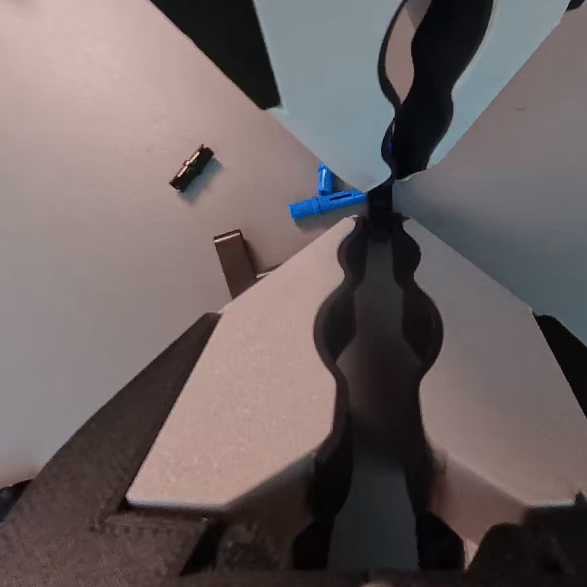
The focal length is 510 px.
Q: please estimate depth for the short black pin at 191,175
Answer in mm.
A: about 161 mm
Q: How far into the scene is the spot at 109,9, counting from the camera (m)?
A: about 0.183 m
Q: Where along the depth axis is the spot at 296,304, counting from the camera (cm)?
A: about 10.0 cm
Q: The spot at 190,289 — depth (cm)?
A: about 15.6 cm
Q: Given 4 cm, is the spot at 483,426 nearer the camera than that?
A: nope
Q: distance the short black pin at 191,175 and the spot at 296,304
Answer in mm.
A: about 78 mm
